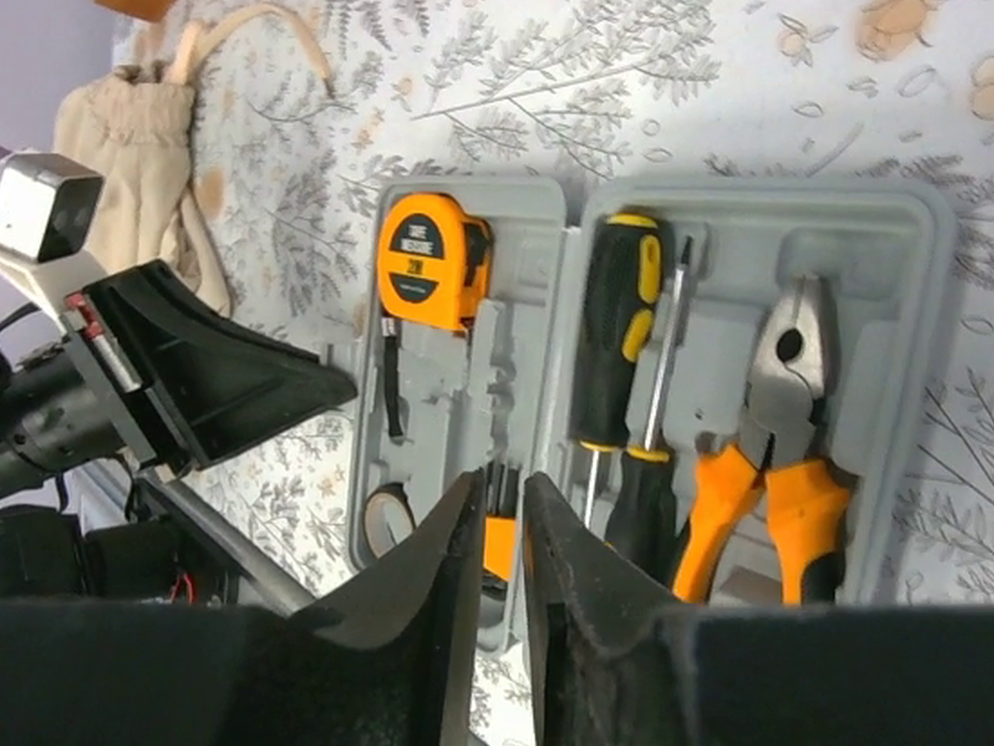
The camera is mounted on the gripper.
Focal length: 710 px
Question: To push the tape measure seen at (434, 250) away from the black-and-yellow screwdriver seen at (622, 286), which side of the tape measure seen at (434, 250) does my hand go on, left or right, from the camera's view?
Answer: right

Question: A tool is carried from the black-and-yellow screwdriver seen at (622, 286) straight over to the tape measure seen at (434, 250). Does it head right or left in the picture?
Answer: left

